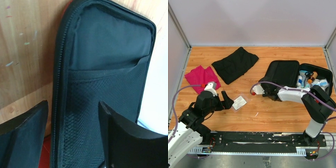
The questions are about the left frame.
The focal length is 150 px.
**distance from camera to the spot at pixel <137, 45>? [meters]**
about 0.231 meters

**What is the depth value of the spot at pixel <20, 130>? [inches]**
about 3.0 inches

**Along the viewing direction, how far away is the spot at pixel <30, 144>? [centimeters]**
about 9.4 centimeters

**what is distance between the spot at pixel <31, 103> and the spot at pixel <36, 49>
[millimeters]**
about 69 millimeters

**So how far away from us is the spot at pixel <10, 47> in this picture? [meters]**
about 0.106 meters

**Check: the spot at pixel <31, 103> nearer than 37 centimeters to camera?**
yes

